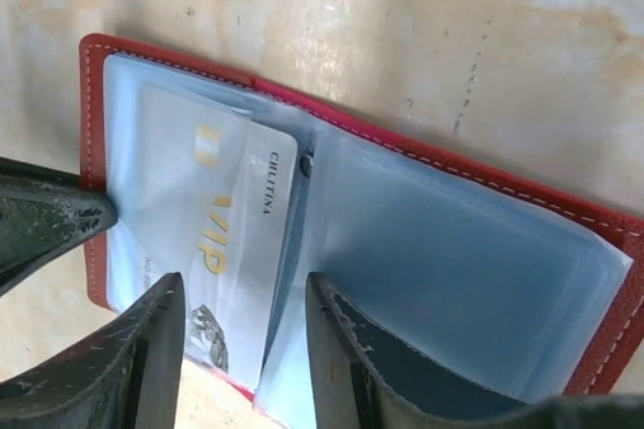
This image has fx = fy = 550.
From the fingertips, the distance to the card holder near (423, 227) comes to 50 millimeters.
From the fingertips, the distance to the white credit card near (225, 202) comes to 23 millimeters.
